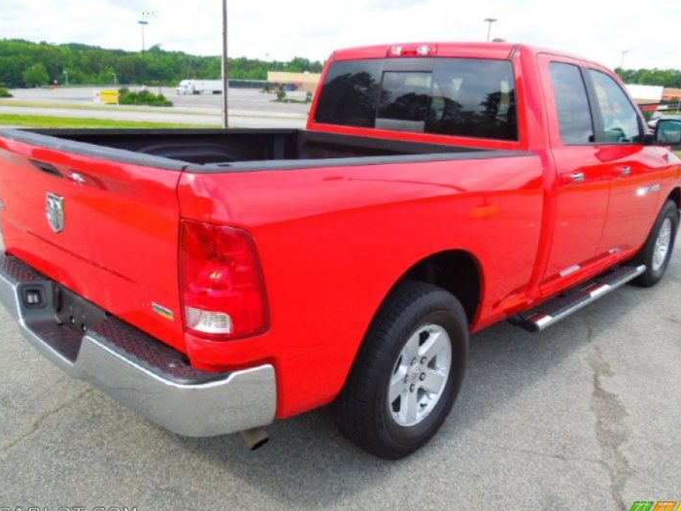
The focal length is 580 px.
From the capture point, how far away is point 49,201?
255 cm

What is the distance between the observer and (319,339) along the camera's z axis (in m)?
2.18

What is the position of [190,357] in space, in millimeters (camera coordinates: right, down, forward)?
(-524, 355, 2018)

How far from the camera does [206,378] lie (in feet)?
6.50

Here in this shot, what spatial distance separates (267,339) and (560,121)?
2.50 meters

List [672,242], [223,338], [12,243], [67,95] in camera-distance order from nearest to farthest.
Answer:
[223,338] → [12,243] → [672,242] → [67,95]

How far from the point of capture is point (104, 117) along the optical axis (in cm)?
2639

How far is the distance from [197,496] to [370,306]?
1.10 m

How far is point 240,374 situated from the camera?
78.3 inches

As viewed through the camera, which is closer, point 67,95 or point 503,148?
point 503,148

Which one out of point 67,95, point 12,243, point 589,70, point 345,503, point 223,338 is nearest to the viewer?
point 223,338

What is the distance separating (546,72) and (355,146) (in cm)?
134

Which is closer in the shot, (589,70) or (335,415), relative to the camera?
(335,415)

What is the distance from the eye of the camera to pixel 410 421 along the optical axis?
9.08ft

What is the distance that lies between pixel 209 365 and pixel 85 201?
2.90 ft

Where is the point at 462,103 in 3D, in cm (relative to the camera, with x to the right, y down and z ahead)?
(78, -96, 367)

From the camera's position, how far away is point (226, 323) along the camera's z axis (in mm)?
1930

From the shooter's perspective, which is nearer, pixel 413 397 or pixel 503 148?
pixel 413 397

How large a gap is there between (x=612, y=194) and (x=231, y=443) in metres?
3.02

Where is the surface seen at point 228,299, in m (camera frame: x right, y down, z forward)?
(-0.37, 0.15, 1.91)

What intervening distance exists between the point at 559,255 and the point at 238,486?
7.62 feet

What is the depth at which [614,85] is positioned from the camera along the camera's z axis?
4454 mm

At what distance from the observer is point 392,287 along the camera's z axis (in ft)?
8.46
